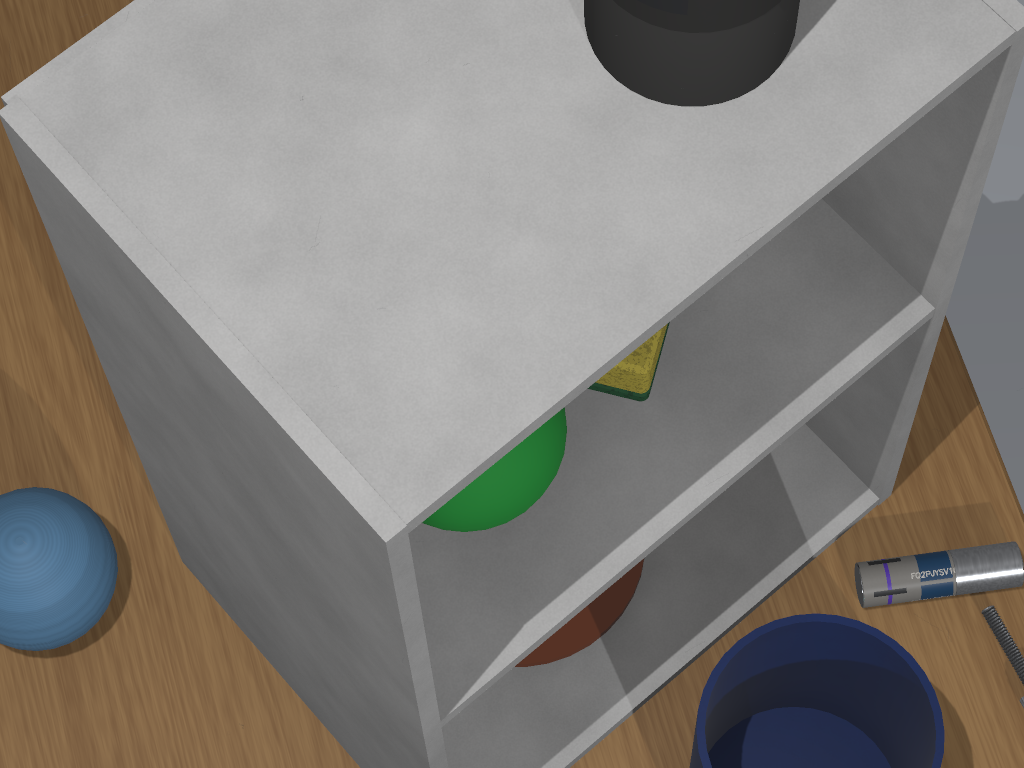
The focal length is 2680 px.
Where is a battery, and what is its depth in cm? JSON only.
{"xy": [939, 574], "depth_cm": 106.4}
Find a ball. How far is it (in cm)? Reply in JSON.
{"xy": [52, 568], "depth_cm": 102.9}
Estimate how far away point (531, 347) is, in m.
0.714
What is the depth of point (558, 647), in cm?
106.3
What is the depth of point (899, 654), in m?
0.953
